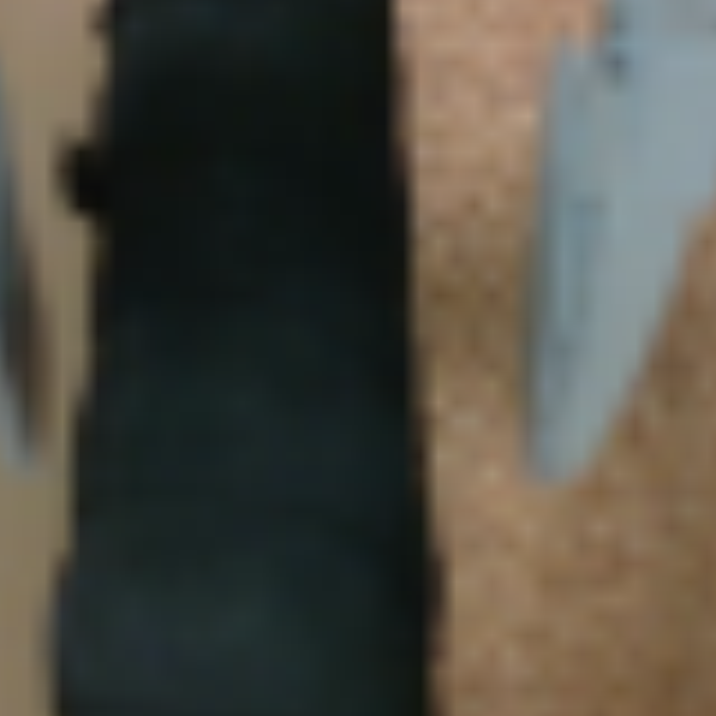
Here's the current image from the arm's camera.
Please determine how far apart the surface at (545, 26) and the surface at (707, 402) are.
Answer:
roughly 79 mm
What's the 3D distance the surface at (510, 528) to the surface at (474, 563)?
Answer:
roughly 8 mm
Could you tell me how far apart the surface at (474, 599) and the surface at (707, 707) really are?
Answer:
roughly 40 mm
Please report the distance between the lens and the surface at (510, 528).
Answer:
roughly 306 mm
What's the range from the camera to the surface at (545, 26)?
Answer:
roughly 345 mm
